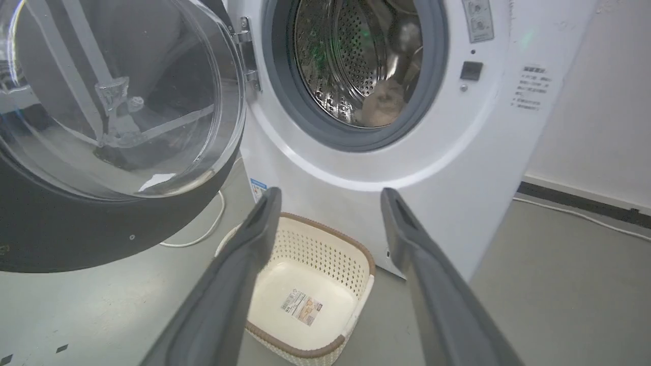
Who's farther from the camera here, pixel (295, 307) or pixel (396, 134)?
A) pixel (396, 134) B) pixel (295, 307)
B
Of the two, pixel (293, 23) and pixel (213, 225), which is closest to the camera?
A) pixel (213, 225) B) pixel (293, 23)
B
Does pixel (571, 338) or pixel (578, 168) sit farther from the camera?
A) pixel (578, 168) B) pixel (571, 338)
A
Quick one: depth of pixel (490, 223)?
A) 31.7 inches B) 15.0 inches
B
